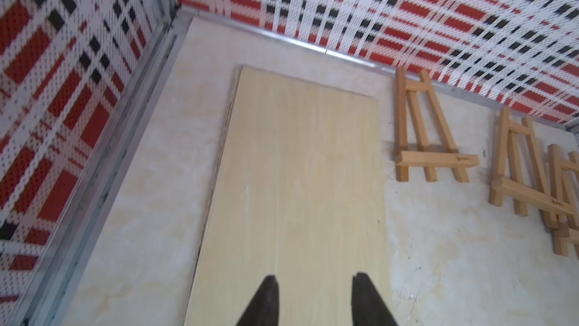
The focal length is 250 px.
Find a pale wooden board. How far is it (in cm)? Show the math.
Location: (294, 223)
Edge pixels: (208, 218), (386, 257)
Span in pixels = √((386 - 208)² + (257 - 218)²) = 182 px
True span ≈ 30.0 cm
Depth = focal length · true span / span in pixels = 250 · 30.0 / 182 = 41.2 cm
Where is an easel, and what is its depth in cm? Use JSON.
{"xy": [426, 159], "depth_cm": 49.6}
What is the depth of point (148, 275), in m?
0.341
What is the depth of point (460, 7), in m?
0.534
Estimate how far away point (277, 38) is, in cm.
59.4
